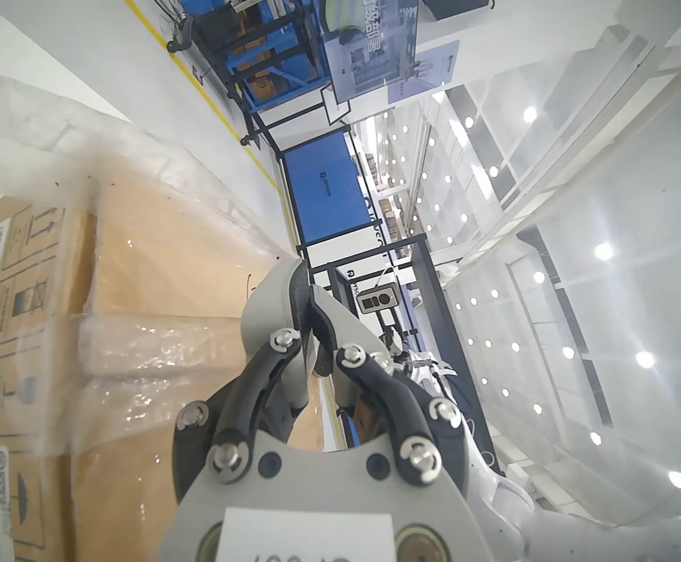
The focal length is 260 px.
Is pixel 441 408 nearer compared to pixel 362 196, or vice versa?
pixel 441 408

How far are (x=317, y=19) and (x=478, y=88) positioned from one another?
347.2cm

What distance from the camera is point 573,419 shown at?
4.03 meters

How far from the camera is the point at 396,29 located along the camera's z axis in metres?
1.99

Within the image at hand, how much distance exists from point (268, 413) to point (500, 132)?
18.797 ft

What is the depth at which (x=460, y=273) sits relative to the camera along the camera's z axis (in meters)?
6.24

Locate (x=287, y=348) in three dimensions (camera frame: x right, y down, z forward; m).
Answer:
(-0.013, 0.022, 0.088)

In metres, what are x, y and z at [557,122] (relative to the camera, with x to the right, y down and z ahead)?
(3.358, -2.364, 3.389)

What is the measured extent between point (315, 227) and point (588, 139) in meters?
3.89

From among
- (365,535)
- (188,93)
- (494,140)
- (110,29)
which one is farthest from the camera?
(494,140)

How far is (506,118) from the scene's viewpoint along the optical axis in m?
4.00

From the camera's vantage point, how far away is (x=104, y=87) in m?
1.05

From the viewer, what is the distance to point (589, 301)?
3.71m

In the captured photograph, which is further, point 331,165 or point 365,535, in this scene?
point 331,165

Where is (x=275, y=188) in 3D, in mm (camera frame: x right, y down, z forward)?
(-633, -1229, 3207)

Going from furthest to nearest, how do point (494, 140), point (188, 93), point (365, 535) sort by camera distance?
point (494, 140) > point (188, 93) > point (365, 535)

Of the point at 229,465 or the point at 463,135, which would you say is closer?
the point at 229,465

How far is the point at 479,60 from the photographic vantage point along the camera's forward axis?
2.88 m

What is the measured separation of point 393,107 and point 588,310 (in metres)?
4.26

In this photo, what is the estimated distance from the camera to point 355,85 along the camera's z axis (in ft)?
7.99

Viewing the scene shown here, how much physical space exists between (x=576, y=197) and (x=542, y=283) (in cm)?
150.8

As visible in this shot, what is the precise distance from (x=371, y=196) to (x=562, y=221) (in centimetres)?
342.8

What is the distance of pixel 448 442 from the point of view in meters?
0.06
